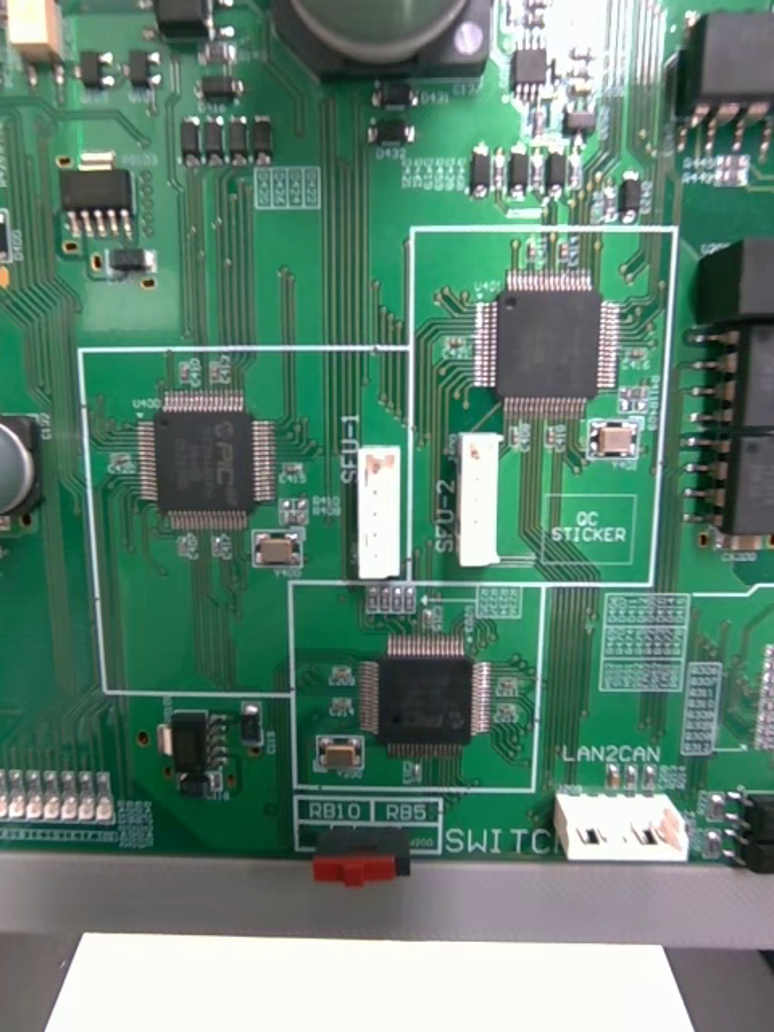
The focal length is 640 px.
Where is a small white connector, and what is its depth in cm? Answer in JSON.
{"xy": [611, 829], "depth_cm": 6.6}
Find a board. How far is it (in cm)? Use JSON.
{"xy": [455, 503], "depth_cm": 6.4}
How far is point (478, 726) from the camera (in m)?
0.07
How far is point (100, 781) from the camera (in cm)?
7.1
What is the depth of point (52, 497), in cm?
6.5
